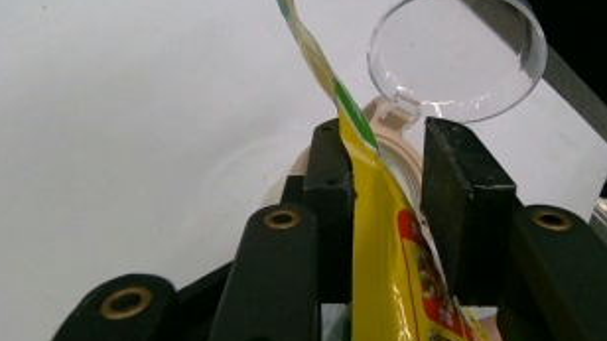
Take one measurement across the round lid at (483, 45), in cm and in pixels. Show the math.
Real span ≈ 7.5 cm
Opposite edges: (371, 45), (546, 45)
Span in the image = 546 - 371 = 175 px
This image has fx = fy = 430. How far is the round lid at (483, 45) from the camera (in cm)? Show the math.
Distance = focal length * real span / span in the image = 430 * 7.5 / 175 = 18.4 cm
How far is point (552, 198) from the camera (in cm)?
39.2
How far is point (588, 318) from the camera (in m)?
0.054
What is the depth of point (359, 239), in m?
0.083
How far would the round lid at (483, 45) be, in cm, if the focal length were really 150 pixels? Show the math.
Distance = focal length * real span / span in the image = 150 * 7.5 / 175 = 6.4 cm
